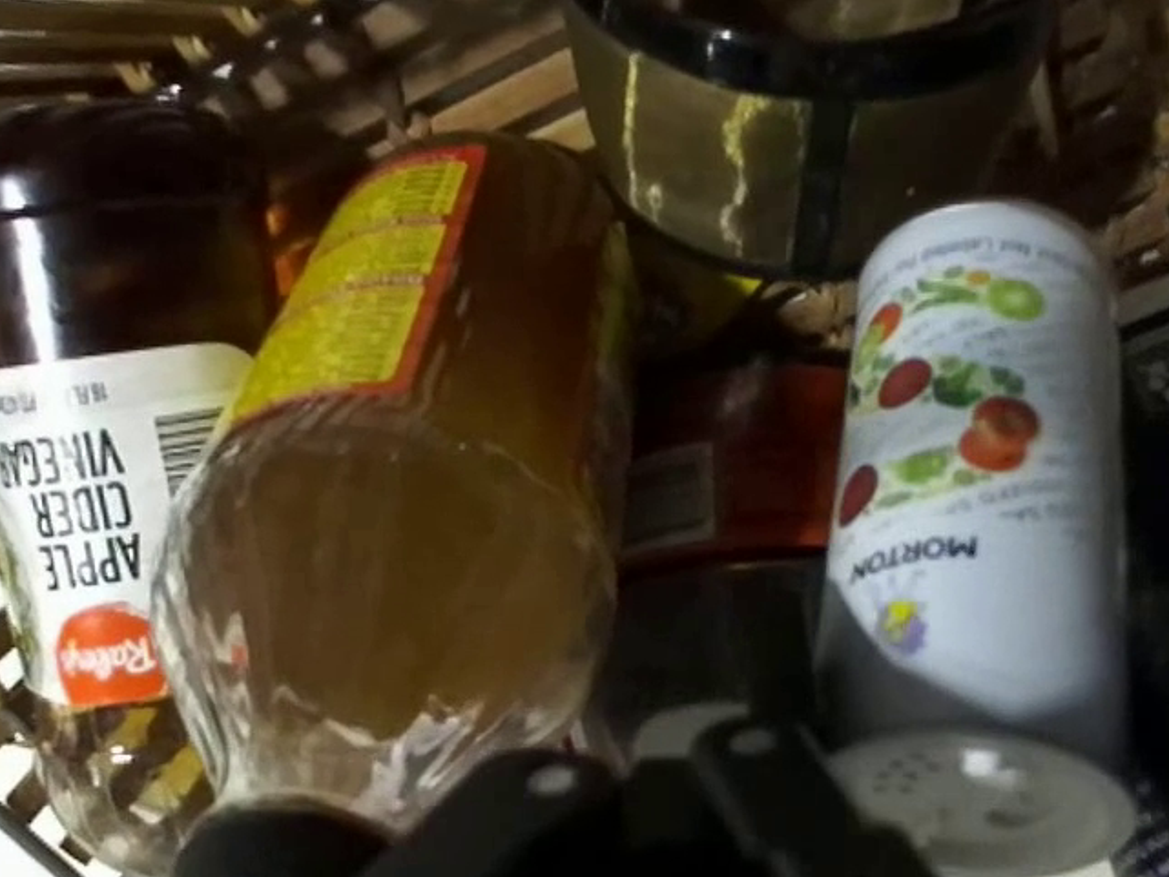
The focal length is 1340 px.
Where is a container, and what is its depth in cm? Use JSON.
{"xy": [974, 560], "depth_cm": 16.2}
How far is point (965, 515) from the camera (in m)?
0.17
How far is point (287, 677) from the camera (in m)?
0.18
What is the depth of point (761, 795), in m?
0.12
